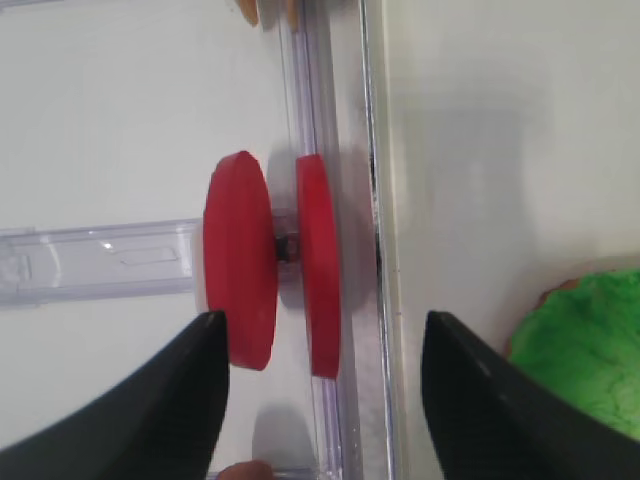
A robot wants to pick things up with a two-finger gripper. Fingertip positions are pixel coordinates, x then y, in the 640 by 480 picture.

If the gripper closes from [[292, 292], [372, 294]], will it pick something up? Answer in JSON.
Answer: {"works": true}

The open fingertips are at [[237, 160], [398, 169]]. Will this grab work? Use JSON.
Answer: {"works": false, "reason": "blocked"}

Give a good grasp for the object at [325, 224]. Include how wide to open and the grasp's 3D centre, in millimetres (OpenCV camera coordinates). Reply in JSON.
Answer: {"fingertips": [[288, 262], [374, 255]], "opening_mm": 31, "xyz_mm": [4, 15, 174]}

